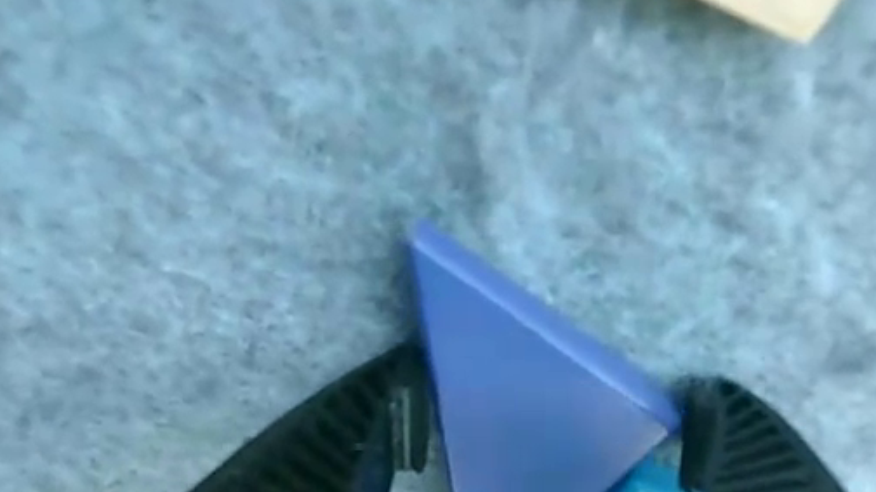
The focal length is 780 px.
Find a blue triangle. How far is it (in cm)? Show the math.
Pixel: (550, 416)
Edges: (438, 411), (645, 374)
Span in pixels = sqrt((645 - 438)^2 + (411 - 374)^2) = 210 px
True span ≈ 2.9 cm
Distance = focal length * true span / span in pixels = 780 * 2.9 / 210 = 10.8 cm
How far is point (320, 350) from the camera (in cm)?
11.2
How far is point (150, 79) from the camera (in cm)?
9.7
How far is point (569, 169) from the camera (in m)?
0.100
